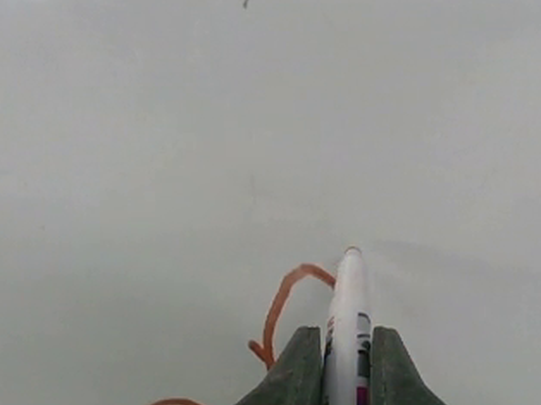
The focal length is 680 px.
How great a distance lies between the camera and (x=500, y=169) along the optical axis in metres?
0.21

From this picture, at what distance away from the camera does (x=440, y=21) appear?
19.4 cm

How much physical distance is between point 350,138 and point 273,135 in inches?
0.89

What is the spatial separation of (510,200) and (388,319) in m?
0.06

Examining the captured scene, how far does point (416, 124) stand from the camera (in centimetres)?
20.0

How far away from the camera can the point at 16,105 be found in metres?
0.18

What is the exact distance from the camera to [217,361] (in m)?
0.21

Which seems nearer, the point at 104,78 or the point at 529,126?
the point at 104,78

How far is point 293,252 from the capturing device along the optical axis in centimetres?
20.1

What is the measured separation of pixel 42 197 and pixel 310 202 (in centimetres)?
7.1

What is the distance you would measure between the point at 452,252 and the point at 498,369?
0.05 meters

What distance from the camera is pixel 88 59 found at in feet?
0.59

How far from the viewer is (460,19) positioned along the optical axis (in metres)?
0.20

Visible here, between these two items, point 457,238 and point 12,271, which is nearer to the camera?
point 12,271

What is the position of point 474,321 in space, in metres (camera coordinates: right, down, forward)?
(0.069, 0.040, 0.219)

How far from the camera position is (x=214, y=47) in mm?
185

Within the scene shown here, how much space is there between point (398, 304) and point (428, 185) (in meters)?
0.04

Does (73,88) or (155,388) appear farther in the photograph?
(155,388)

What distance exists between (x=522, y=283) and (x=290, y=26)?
11.4 centimetres

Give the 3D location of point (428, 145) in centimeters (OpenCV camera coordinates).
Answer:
(4.8, -1.7, 20.2)

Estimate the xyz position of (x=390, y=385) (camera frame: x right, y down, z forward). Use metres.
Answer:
(0.019, 0.030, 0.107)
